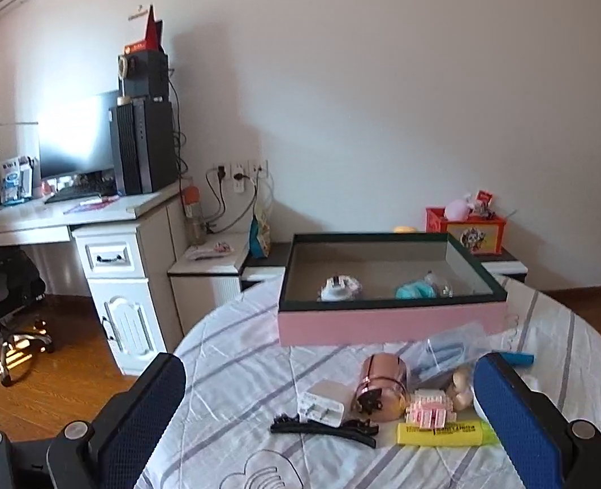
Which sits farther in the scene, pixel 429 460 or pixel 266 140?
pixel 266 140

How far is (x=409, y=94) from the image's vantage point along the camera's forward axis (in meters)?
1.407

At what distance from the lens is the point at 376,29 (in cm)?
132.3

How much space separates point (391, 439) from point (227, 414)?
0.498ft

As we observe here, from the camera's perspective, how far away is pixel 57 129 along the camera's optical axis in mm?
1359

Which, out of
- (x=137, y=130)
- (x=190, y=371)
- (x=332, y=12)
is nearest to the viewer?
(x=190, y=371)

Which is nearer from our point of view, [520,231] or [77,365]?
[77,365]

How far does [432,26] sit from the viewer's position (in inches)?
50.99

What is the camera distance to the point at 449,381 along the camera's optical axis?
284 millimetres

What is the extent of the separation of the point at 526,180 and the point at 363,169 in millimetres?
867

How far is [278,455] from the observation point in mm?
249

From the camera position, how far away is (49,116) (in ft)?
4.393

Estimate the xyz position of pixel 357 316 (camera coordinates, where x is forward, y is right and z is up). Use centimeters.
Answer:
(38.4, 6.3, -8.1)

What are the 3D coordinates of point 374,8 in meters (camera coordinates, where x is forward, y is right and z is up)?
(1.289, 0.312, 1.074)

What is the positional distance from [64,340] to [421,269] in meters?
1.857

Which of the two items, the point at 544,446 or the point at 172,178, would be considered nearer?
the point at 544,446

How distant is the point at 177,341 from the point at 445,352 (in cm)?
130.0

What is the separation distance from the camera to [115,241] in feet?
3.614

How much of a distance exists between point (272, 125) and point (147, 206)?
662mm

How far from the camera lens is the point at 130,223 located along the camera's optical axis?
109.1 centimetres

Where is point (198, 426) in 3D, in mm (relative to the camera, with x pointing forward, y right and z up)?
(279, -97, -165)

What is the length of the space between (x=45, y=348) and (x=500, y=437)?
6.766 ft

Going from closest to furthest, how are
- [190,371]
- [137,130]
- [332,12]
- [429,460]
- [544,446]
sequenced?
[544,446]
[429,460]
[190,371]
[137,130]
[332,12]
